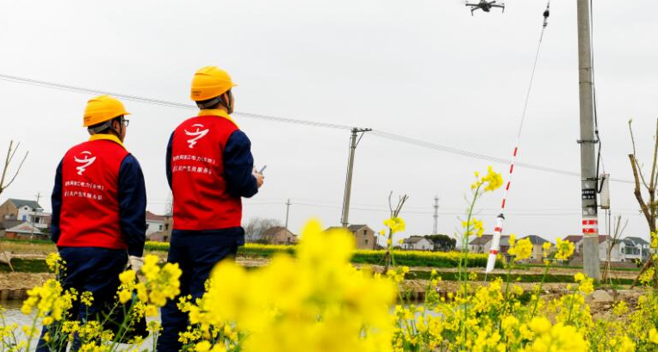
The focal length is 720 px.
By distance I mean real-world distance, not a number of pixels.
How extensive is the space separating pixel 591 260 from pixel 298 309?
33.4 ft

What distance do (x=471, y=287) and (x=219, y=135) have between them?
5.07 ft

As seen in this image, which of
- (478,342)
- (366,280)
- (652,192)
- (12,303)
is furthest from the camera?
(12,303)

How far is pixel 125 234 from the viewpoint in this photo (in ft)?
13.3

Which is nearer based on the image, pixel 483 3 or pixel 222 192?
pixel 222 192

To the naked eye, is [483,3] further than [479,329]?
Yes

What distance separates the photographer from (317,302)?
0.49 metres

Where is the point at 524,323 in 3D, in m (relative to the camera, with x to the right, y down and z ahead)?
(0.64, 0.48, 2.32)

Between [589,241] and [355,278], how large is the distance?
1020 centimetres

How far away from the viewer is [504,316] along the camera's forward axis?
2639mm

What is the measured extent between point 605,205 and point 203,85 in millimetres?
8184

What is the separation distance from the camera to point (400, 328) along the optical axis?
2722mm

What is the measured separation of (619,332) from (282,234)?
76.4 metres

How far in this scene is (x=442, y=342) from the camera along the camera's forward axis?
2850 millimetres

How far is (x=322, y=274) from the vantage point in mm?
462

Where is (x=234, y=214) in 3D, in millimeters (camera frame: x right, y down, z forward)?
(-470, 194, 3884)

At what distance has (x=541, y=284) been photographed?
2.07 m

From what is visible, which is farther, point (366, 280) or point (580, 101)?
point (580, 101)

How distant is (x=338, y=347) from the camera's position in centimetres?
46

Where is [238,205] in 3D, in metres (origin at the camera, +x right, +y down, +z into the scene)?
(-0.46, 0.15, 3.94)

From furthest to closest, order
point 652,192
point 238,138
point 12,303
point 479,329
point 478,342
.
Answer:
1. point 12,303
2. point 652,192
3. point 238,138
4. point 479,329
5. point 478,342

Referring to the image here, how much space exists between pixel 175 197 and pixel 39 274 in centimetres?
1423

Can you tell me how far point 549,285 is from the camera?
17975mm
